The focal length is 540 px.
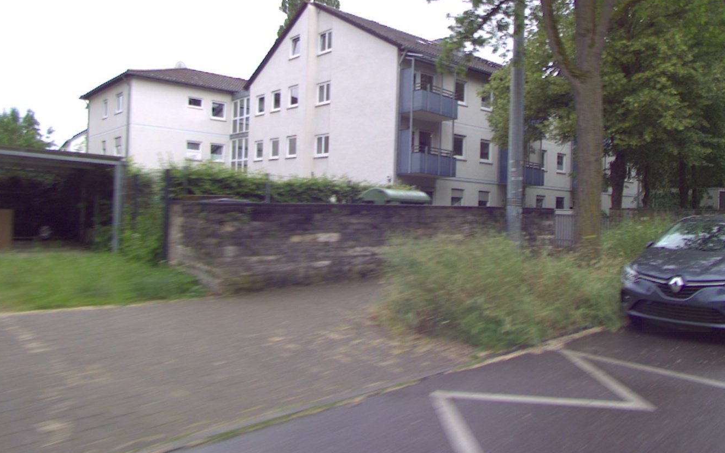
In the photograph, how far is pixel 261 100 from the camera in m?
38.3

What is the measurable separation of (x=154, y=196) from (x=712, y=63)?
16701 millimetres

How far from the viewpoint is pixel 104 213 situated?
14161 mm

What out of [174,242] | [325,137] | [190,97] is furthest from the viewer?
[190,97]

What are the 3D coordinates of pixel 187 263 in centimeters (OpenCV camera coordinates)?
(-301, 61, 939)

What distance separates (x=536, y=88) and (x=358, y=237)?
1115 cm

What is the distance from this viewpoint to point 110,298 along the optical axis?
24.6 feet

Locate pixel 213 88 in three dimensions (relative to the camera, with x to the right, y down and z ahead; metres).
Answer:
(-10.00, -8.90, 35.96)

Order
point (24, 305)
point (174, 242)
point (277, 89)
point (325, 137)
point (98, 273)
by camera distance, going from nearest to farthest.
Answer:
point (24, 305) → point (98, 273) → point (174, 242) → point (325, 137) → point (277, 89)

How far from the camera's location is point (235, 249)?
8.37 meters

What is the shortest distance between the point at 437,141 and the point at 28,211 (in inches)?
703

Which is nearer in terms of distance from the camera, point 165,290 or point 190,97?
point 165,290

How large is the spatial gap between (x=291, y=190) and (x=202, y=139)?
972 inches

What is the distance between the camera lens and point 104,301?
737 centimetres

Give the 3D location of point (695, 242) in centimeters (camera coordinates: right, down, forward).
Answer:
(513, 23, 838)

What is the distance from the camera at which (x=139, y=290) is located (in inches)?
310

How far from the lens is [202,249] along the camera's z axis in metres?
8.78

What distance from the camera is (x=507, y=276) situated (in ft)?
23.1

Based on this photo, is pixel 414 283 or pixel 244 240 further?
pixel 244 240

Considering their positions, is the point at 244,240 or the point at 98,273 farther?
the point at 98,273

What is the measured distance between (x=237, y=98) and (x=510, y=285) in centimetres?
3229

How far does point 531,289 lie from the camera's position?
723 cm

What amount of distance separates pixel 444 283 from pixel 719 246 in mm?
3575
